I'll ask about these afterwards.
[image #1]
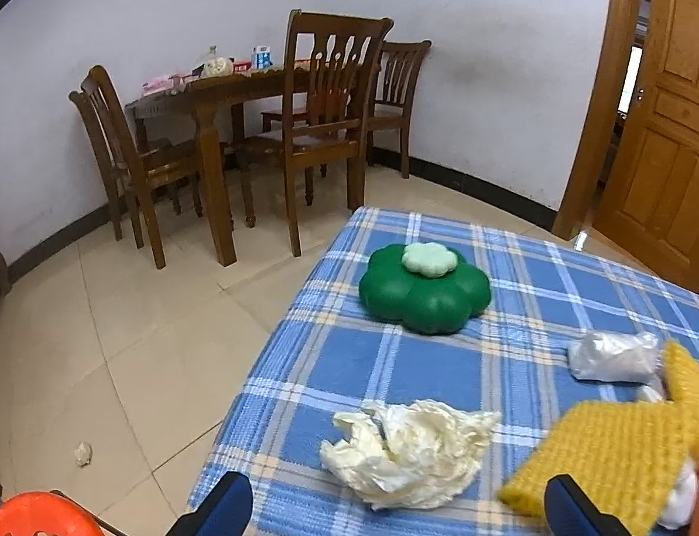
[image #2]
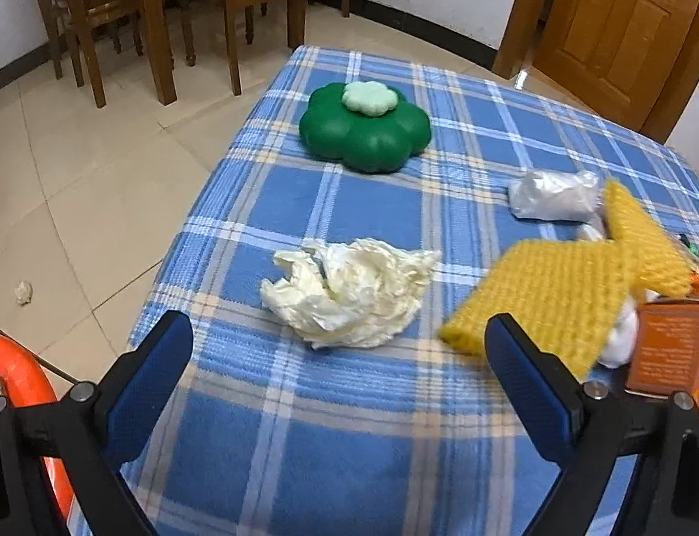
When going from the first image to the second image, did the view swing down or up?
Down
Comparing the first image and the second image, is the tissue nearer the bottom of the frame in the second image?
No
